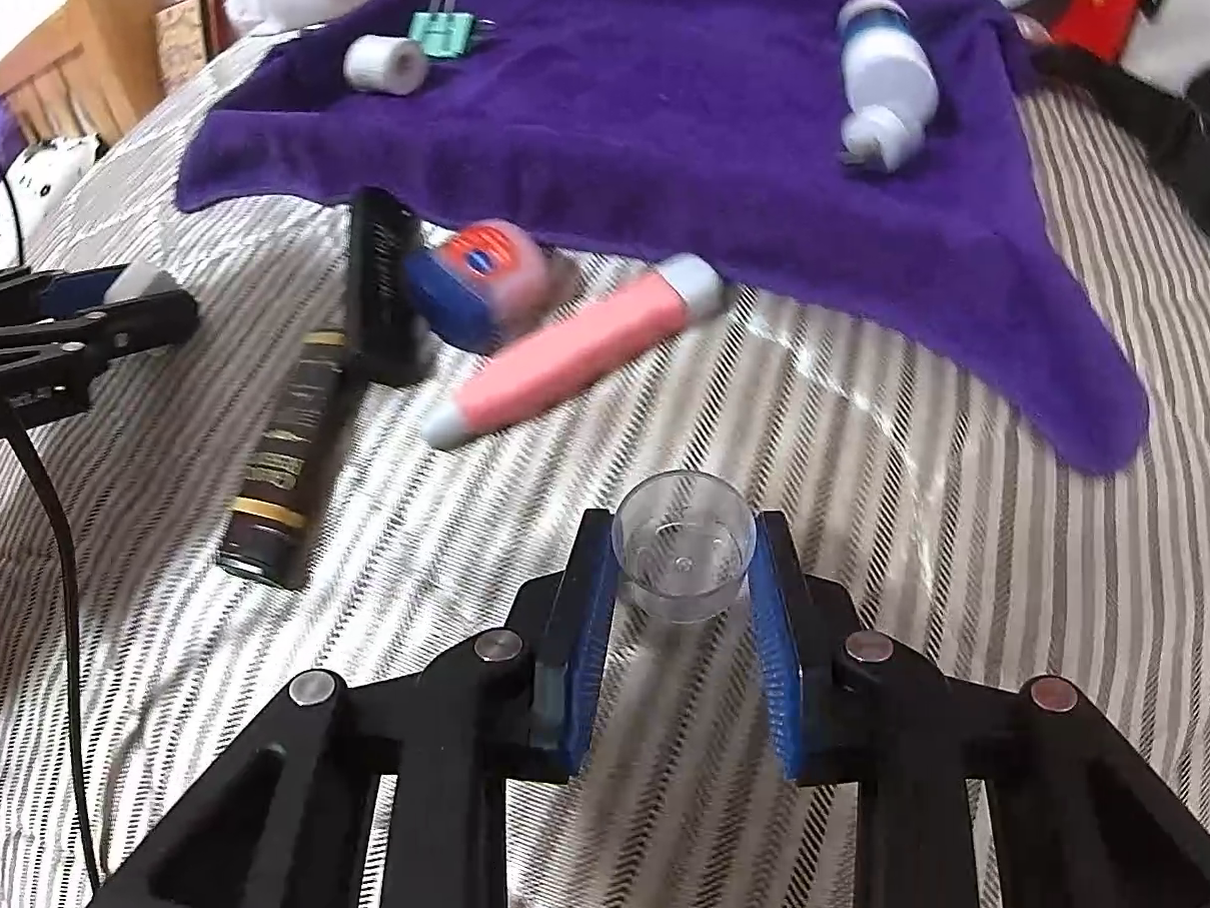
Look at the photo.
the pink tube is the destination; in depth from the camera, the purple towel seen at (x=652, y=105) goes closer
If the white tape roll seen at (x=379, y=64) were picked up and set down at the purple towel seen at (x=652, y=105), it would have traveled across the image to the right.
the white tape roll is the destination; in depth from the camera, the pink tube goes farther
